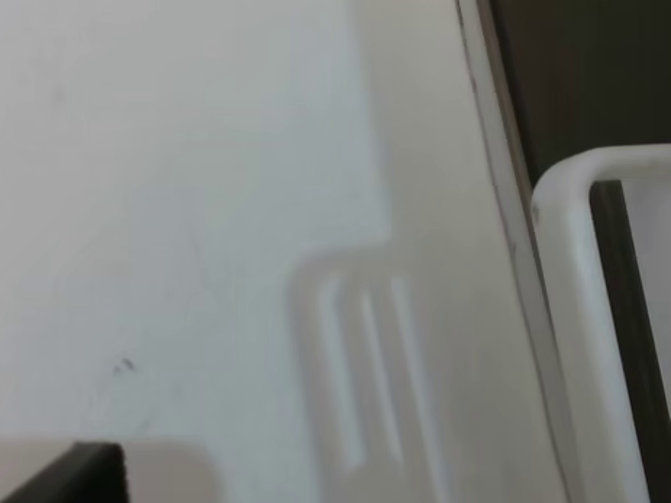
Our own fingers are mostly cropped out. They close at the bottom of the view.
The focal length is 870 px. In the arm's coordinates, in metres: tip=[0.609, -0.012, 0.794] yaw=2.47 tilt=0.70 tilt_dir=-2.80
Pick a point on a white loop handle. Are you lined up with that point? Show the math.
White loop handle: at (563, 328)
Going straight down, the gripper lands at: (288, 467)
Gap right in the image ≈ 0.027 m
Gap up in the image ≈ 0.023 m
Image right, in the arm's axes = (cos(yaw), sin(yaw)) = (cos(2.47), sin(2.47)) = (-0.783, 0.622)
Image up, in the arm's axes = (-sin(yaw), cos(yaw)) = (-0.622, -0.783)
Move = gap right · image right + gap up · image up = 0.027 · (-0.783, 0.622) + 0.023 · (-0.622, -0.783) = (-0.035, -0.001) m
Target = tip + move = (0.609, -0.012) + (-0.035, -0.001) = (0.574, -0.013) m
Length of the move = √((-0.035)² + (-0.001)²) = 0.035 m
Lined up (within 0.02 m)? 0.035 ≥ 0.02, so no
